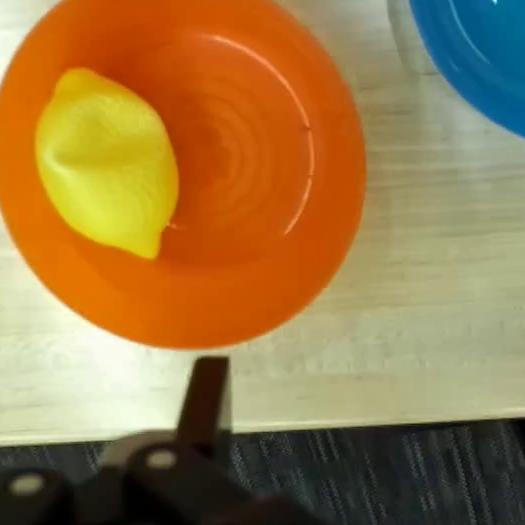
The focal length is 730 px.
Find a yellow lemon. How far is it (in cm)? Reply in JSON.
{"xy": [104, 150], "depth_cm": 23.4}
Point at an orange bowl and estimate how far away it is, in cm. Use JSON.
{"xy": [175, 32], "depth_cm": 24.9}
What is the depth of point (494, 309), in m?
0.285
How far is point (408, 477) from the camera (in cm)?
144.7
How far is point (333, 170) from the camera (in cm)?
25.5
